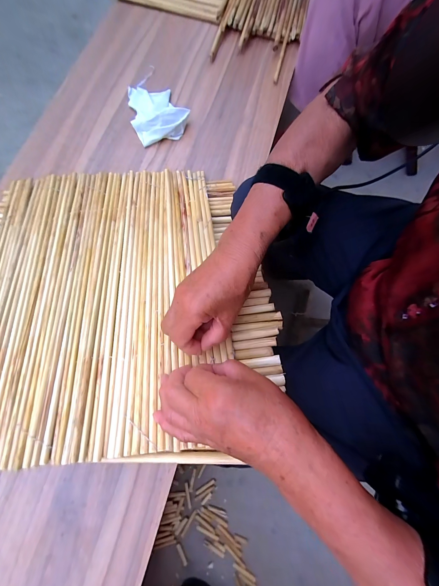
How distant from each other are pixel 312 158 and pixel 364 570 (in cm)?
30.6

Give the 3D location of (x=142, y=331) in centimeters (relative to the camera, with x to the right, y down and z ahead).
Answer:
(-10.0, 4.8, 29.7)

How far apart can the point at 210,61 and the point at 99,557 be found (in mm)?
898

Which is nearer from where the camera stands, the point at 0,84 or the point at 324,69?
the point at 324,69

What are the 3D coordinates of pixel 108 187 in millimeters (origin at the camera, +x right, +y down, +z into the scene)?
(-210, -199, 419)

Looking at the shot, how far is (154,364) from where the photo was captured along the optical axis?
0.275 meters

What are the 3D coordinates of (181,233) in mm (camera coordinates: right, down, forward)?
(-64, -97, 371)

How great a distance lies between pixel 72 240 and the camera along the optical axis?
36.3 cm

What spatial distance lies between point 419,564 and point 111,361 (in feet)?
0.940

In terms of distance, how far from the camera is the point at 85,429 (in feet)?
0.794

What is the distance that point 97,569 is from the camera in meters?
0.313

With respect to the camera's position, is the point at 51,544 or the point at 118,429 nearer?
the point at 118,429

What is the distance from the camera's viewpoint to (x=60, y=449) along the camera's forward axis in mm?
242

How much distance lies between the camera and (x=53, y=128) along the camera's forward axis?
1.475 ft

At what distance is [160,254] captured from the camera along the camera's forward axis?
35.2 cm

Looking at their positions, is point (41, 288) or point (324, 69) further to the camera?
point (324, 69)

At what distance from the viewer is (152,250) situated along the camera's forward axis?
35.7 centimetres

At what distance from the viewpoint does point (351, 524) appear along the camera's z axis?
164 mm

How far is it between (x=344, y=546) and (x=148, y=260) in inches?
13.30

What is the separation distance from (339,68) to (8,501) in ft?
3.204

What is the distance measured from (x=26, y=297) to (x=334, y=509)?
1.345 ft

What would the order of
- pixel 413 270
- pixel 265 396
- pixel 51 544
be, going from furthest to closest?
pixel 51 544
pixel 413 270
pixel 265 396

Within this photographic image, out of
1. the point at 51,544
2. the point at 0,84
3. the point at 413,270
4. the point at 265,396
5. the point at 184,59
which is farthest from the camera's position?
the point at 0,84
